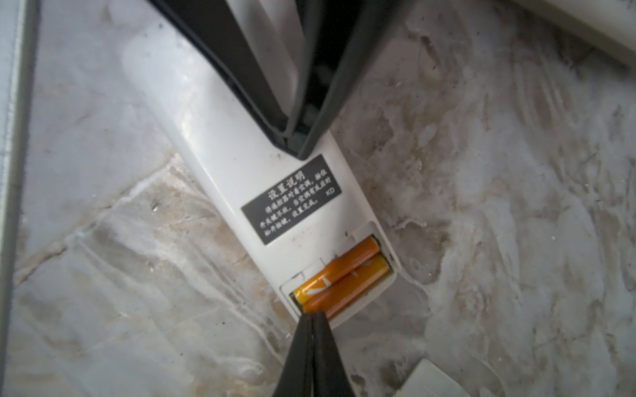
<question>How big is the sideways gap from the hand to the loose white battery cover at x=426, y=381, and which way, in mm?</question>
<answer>Probably 67 millimetres to the right.</answer>
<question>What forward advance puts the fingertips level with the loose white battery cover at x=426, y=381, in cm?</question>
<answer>0.8 centimetres along the approach axis.</answer>
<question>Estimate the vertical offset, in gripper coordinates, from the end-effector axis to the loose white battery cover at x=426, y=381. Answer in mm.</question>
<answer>The gripper should go 59 millimetres down.</answer>
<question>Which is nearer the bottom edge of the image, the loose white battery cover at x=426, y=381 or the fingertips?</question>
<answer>The loose white battery cover at x=426, y=381 is closer to the bottom edge than the fingertips.</answer>
